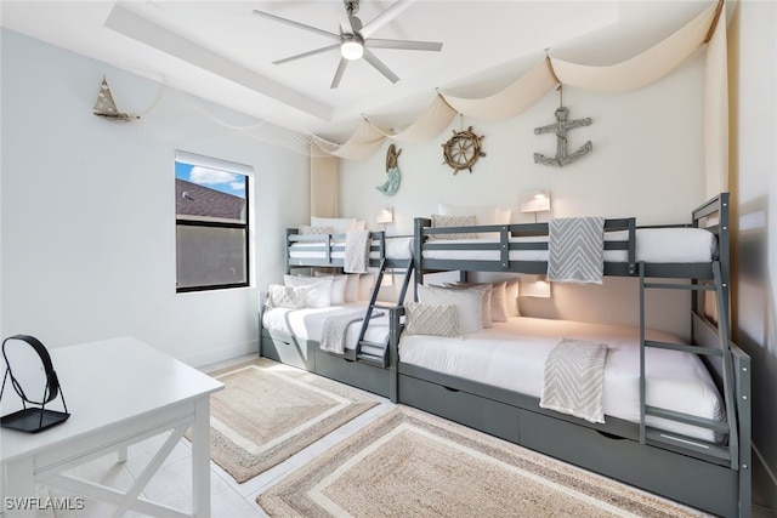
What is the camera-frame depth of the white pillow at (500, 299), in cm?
302.3
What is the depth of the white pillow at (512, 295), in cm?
324.6
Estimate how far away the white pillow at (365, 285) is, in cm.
441.4
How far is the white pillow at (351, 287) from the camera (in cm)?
422.3
